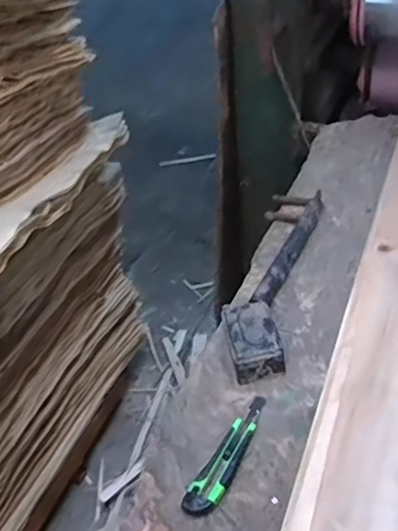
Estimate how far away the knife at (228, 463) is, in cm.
72.5
